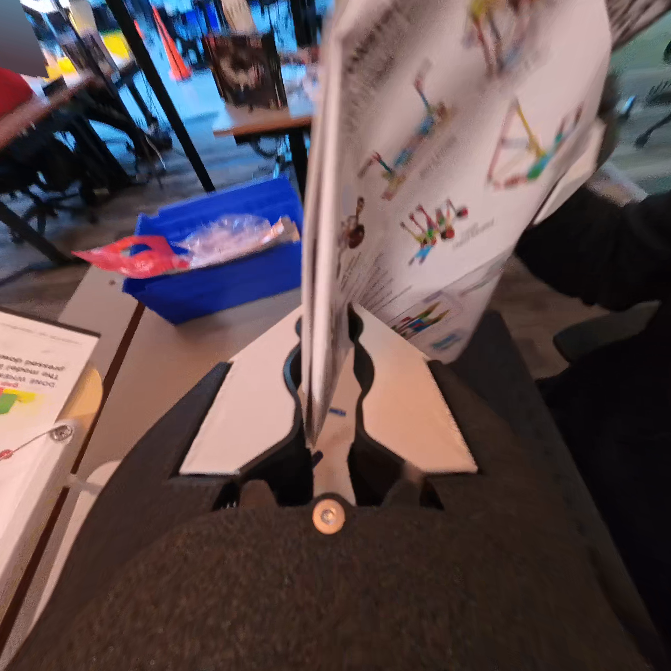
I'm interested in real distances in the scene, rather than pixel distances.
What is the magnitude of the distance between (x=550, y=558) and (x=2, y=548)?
279 millimetres

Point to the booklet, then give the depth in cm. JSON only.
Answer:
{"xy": [428, 189], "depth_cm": 13.2}

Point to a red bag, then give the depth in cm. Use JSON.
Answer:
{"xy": [134, 256], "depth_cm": 45.0}

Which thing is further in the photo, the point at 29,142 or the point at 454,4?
the point at 29,142

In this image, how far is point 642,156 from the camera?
1.866 meters

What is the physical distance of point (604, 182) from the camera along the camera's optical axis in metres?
1.764

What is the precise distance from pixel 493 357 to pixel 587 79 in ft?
0.953

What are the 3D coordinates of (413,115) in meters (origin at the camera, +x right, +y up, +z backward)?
(0.028, 0.081, -0.103)

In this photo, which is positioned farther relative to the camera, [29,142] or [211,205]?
[29,142]

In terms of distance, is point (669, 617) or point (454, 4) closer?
point (454, 4)

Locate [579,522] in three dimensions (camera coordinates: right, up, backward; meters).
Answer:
(0.227, -0.174, -0.261)

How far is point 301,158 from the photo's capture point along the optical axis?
1526mm

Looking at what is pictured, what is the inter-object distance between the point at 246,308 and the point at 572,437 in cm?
50.3

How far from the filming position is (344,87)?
81 mm

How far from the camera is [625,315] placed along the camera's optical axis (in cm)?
48.9

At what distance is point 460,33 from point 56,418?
0.336m

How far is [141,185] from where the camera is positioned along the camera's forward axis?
2.575 m

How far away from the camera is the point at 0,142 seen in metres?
1.394

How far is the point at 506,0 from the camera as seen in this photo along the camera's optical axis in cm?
9.7
